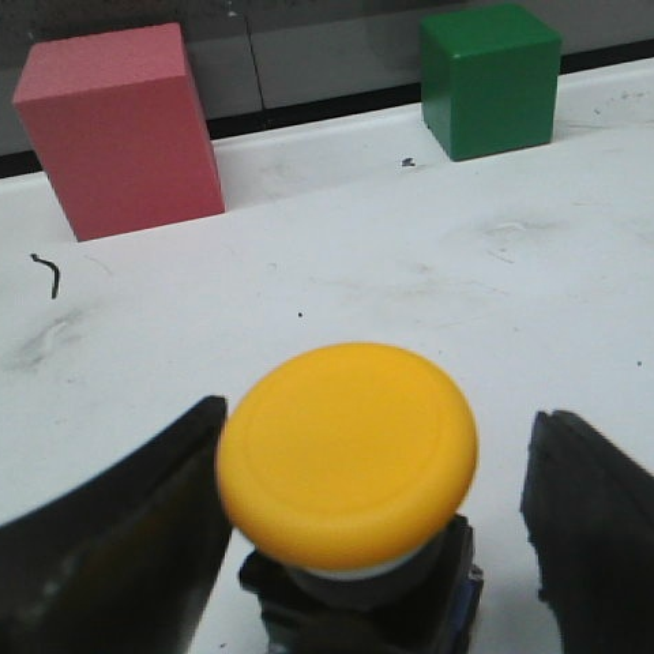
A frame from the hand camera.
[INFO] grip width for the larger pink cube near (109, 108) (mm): 60
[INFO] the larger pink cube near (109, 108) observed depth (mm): 240
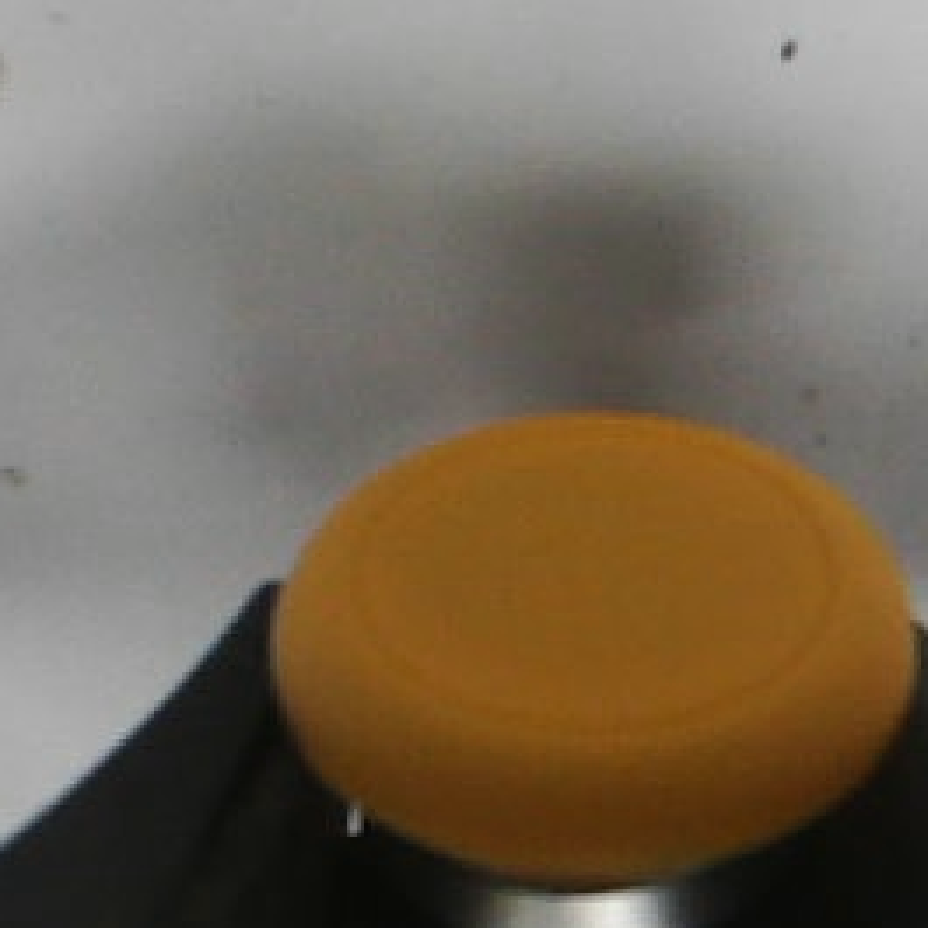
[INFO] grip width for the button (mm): 38
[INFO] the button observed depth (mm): 100
